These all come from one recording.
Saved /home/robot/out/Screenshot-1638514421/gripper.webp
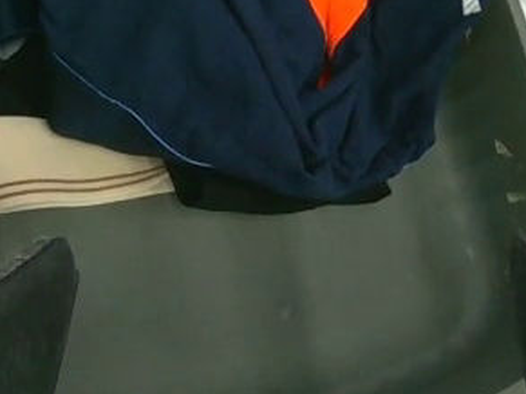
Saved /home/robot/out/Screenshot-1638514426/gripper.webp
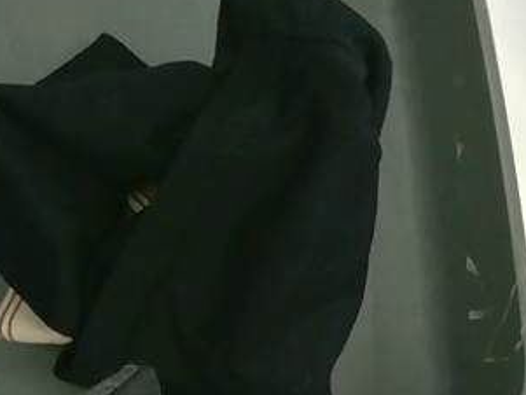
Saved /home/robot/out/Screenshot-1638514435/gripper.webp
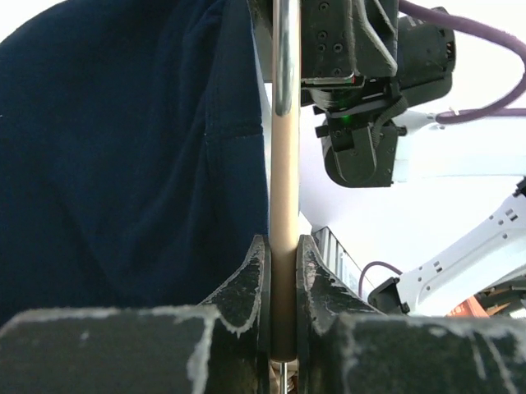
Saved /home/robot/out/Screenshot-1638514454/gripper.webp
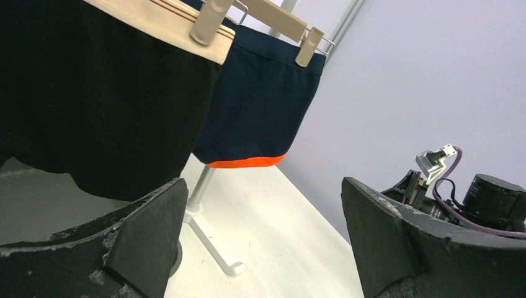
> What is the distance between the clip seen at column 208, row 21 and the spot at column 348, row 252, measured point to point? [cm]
77.2
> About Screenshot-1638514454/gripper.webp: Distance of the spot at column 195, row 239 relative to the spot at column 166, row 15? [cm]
46.4
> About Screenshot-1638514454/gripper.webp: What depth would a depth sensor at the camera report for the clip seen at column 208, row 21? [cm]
25.1
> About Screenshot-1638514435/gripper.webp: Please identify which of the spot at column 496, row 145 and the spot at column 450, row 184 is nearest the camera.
spot at column 496, row 145
